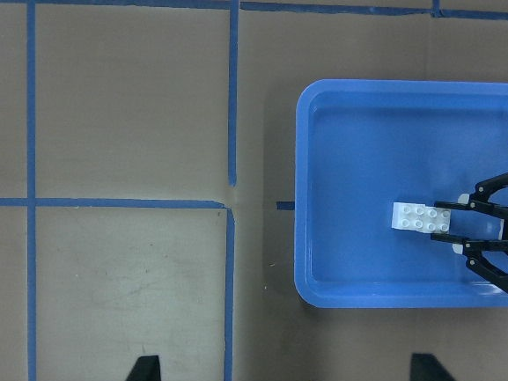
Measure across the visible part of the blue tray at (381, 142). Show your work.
True size ≈ 25.6 cm
Edge pixels: (415, 82), (415, 306)
Apparent size = 306 - 82 = 224 px
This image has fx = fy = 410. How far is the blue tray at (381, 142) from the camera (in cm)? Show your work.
Depth = focal length × true size / apparent size = 410 × 25.6 / 224 = 46.9 cm
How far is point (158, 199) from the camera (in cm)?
49.2
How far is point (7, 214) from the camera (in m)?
0.487
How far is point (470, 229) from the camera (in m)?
0.501
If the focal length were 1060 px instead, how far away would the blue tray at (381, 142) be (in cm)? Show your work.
Depth = focal length × true size / apparent size = 1060 × 25.6 / 224 = 121.1 cm
